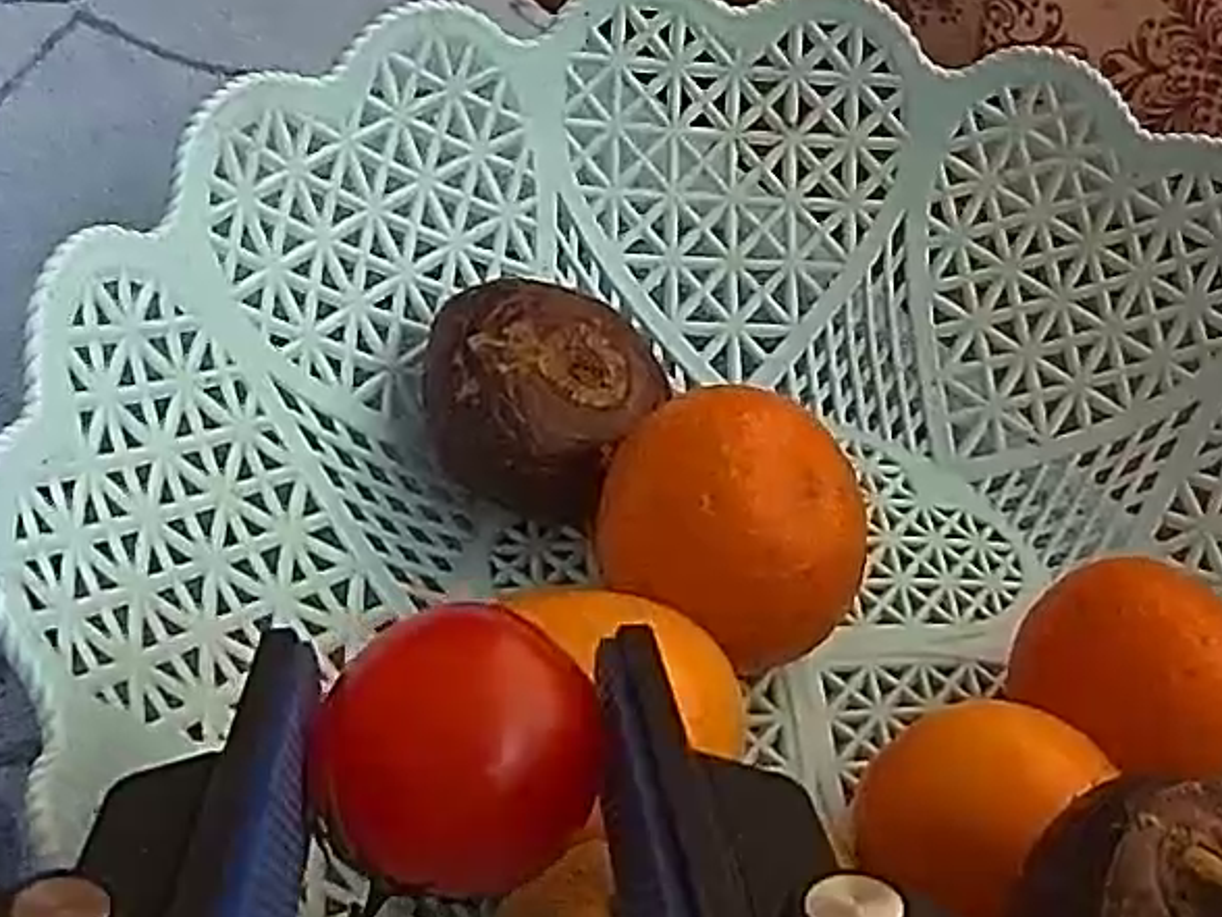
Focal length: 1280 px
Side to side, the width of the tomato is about 1.0in.
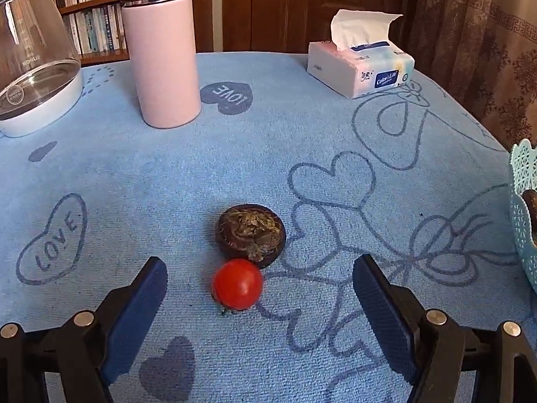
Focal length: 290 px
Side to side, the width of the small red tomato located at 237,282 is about 1.0in.
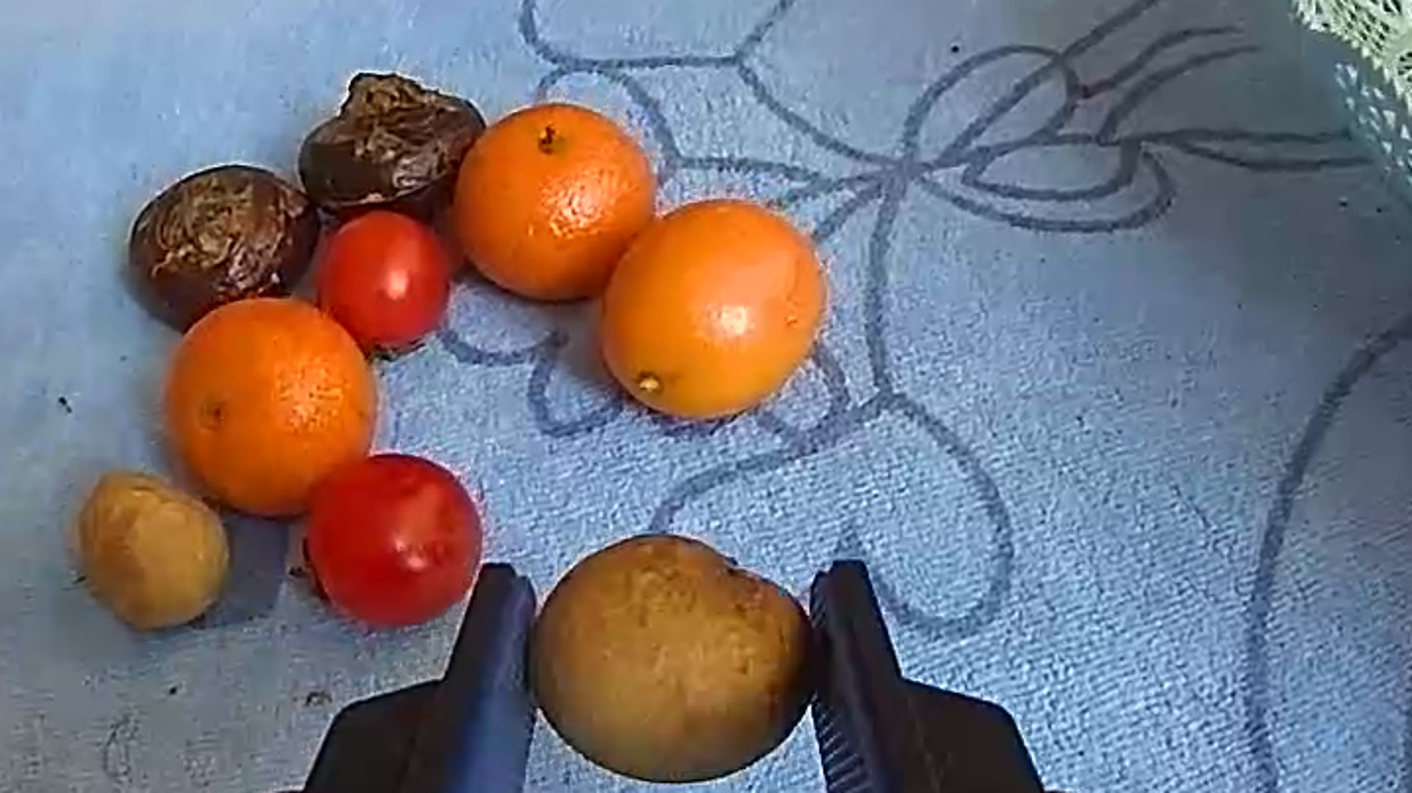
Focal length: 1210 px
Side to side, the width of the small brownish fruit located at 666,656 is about 1.0in.
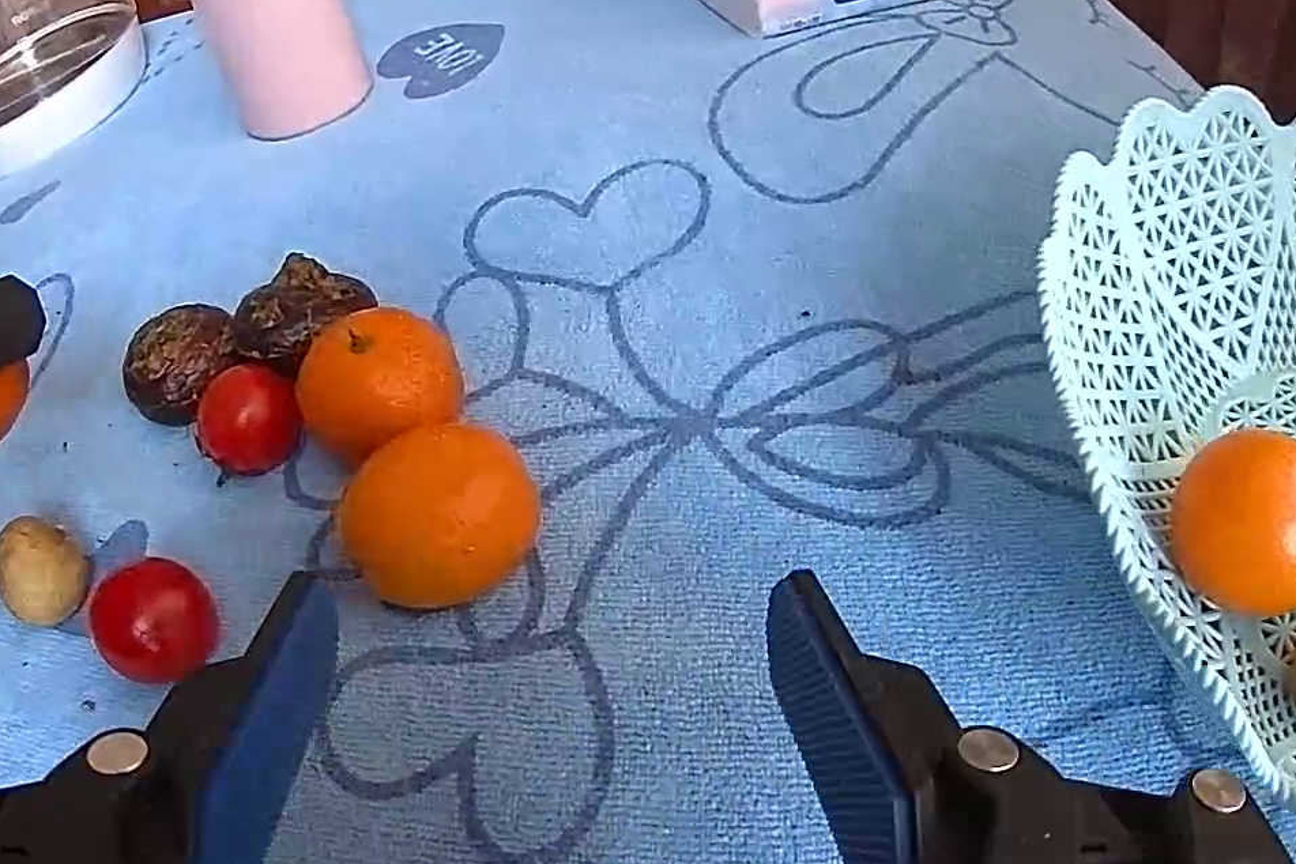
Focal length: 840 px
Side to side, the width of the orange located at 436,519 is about 1.5in.
